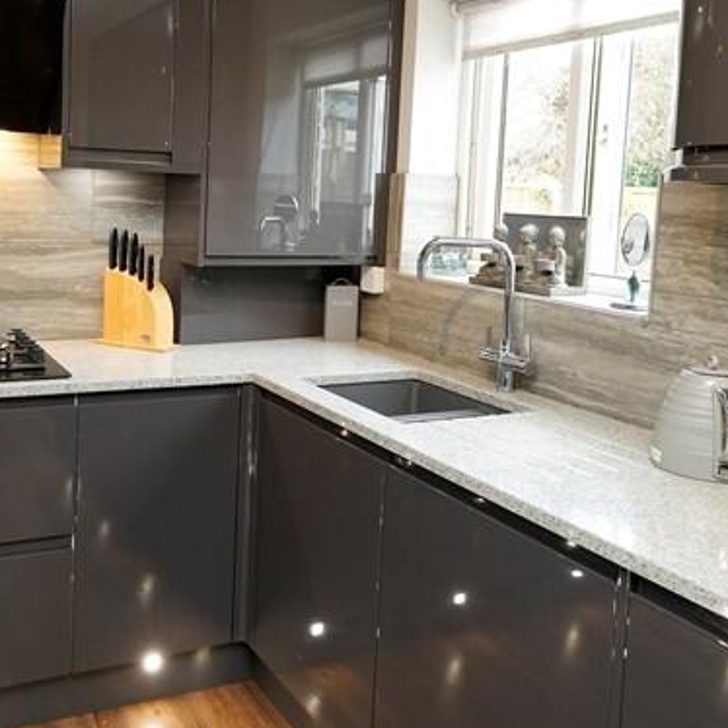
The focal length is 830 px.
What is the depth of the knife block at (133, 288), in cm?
254.1
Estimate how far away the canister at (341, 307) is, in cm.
276.8
